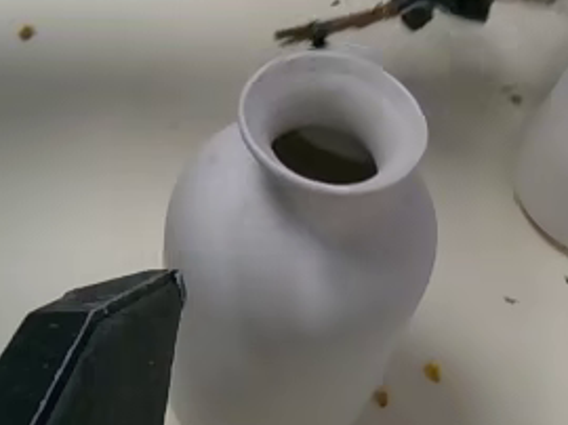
Operator: Range to the point at (9, 230)?
Robot: Approx. 32.6 centimeters.
Operator: Tell me the distance from the viewpoint to the point at (228, 154).
Robot: Approx. 21.4 centimeters.
Operator: Report the depth value at the point at (510, 144).
Robot: Approx. 39.2 centimeters.
Operator: Of the point at (333, 211) and the point at (287, 22), which one is farther from the camera?
Robot: The point at (287, 22).
Operator: How far away does the point at (13, 251) sit from the point where this was shot?
Robot: Approx. 32.1 centimeters.
Operator: How far does the point at (13, 240) lie from the point of view of this shot?
Robot: Approx. 32.3 centimeters.
